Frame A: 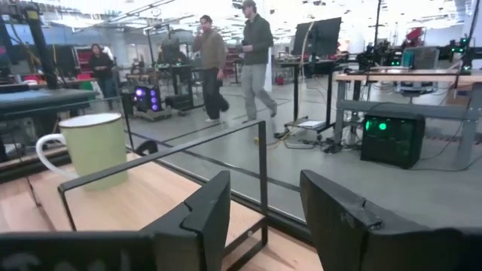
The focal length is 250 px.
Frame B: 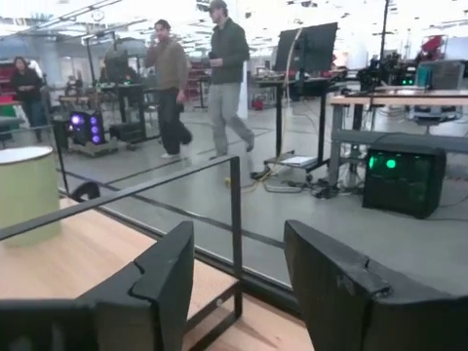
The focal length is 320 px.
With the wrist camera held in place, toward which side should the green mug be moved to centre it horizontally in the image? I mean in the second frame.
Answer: right
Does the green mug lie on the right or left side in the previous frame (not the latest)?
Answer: left
